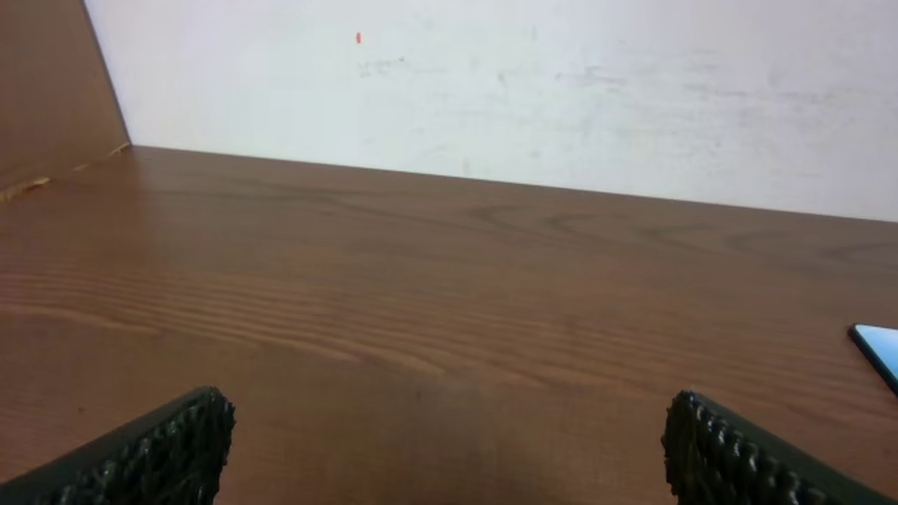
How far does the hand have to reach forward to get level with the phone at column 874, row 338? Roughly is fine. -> 23 cm
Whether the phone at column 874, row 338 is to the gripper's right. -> Yes
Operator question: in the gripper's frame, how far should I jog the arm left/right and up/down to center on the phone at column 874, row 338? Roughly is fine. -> 34 cm to the right; 15 cm down
